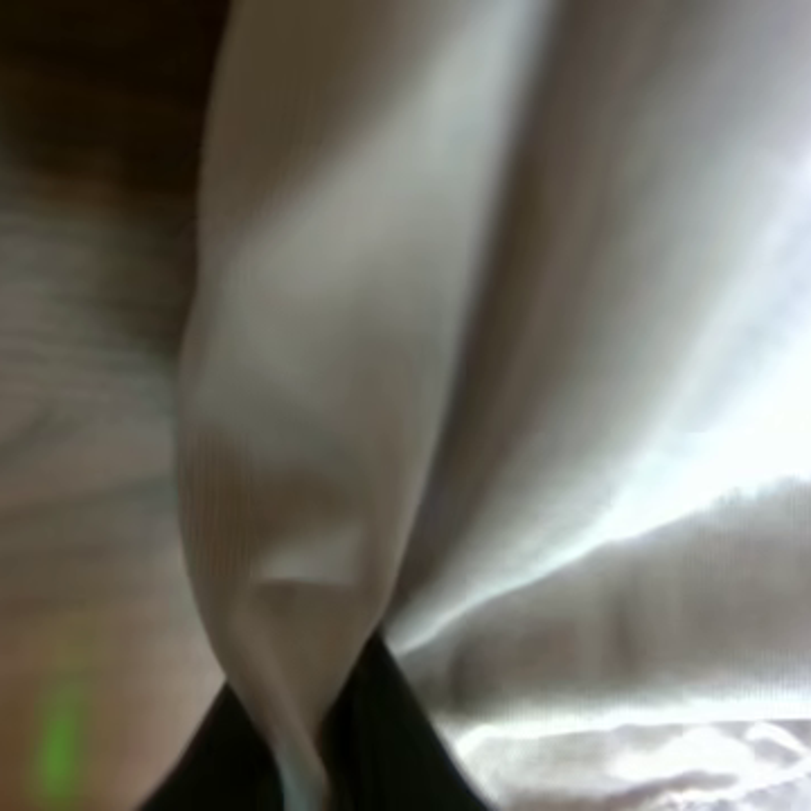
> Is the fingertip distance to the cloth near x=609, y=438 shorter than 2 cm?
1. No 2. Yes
1
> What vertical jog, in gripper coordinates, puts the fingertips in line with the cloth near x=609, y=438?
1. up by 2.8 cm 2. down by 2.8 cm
1
